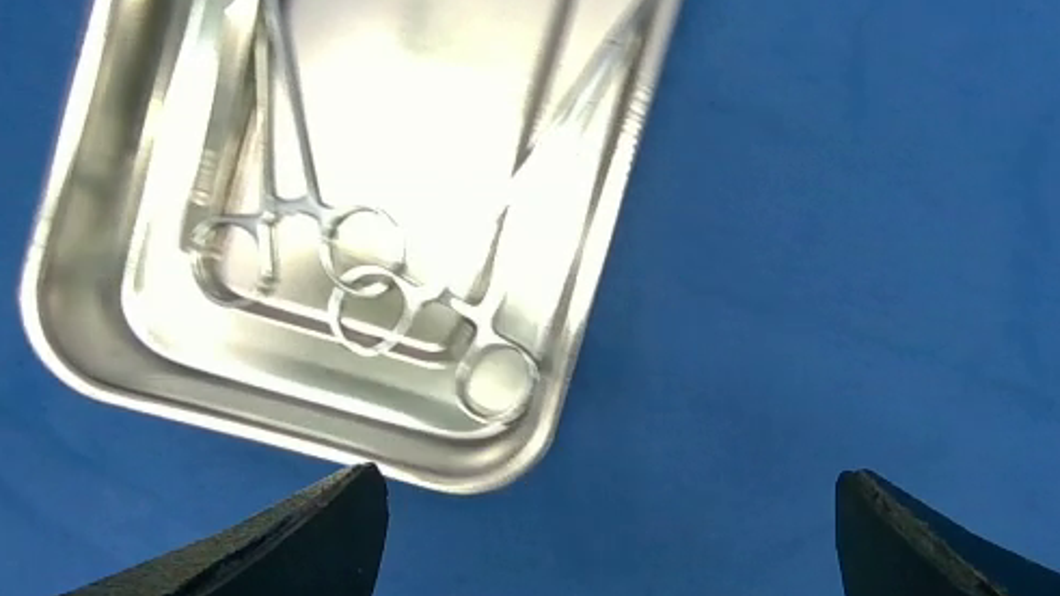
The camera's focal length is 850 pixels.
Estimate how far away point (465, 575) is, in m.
0.31
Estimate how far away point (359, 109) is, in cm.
28.8
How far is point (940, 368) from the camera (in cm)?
32.4
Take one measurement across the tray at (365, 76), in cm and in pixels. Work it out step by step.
Actual size ~ 16.3 cm
Edge pixels: (85, 44), (622, 186)
Size in pixels = sqrt((622 - 85)**2 + (186 - 44)**2) = 555 px
